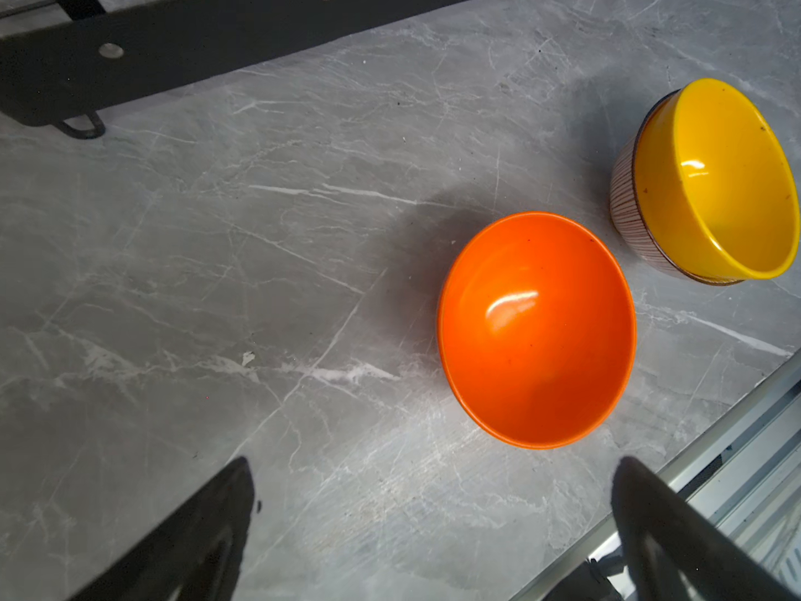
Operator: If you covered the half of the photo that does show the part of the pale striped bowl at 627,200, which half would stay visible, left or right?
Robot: Left.
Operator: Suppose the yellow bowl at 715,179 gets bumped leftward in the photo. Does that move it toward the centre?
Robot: Yes.
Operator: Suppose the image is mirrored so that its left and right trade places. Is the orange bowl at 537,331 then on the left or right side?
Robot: Left.
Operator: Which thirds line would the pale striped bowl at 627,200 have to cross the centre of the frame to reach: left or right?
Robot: Left.
